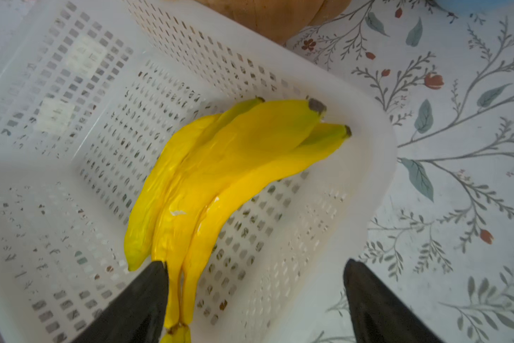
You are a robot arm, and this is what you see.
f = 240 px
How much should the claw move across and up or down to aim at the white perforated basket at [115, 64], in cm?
Left 18.7 cm, up 3.5 cm

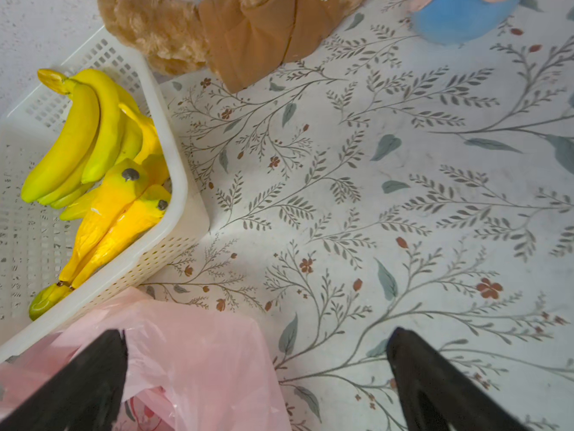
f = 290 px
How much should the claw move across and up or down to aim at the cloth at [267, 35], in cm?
Right 0.5 cm, up 8.4 cm

